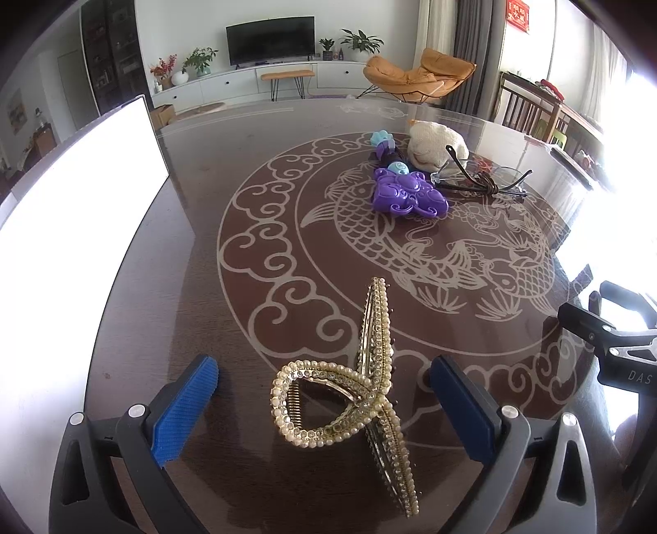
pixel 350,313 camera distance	13 centimeters.
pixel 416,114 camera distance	34 centimeters.
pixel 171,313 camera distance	13 centimeters.
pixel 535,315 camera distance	13 centimeters.
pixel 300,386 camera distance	11 centimeters.
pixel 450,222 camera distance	17 centimeters.
